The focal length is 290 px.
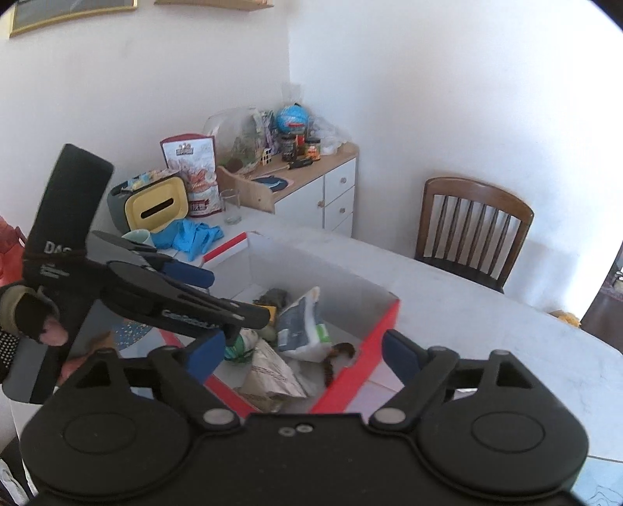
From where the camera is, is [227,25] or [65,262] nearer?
[65,262]

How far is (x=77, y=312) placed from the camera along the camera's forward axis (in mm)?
136

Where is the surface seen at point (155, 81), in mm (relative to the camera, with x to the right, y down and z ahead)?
(-448, -548, 651)

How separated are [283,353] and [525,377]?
31.7cm

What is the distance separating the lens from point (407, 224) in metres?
1.241

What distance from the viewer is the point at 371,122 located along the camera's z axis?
1080 mm

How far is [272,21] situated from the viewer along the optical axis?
0.899m

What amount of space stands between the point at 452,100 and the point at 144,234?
1.089 meters

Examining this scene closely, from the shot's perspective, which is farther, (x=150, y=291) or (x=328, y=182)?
(x=328, y=182)

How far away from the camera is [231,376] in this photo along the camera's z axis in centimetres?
37.5

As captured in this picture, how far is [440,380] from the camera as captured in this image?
0.232 ft

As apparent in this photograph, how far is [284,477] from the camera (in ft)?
0.132

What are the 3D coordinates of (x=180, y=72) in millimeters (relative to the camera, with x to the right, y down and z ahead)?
(-396, -610, 704)

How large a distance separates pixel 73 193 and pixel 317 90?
4.144ft

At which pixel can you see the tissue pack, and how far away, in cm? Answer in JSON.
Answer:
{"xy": [304, 327], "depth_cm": 37.1}

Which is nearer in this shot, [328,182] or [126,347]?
[126,347]

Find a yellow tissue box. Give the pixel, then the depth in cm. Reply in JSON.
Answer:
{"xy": [154, 208], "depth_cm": 63.8}

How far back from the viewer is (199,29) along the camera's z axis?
26.52 inches

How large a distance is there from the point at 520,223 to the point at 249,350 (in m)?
1.032
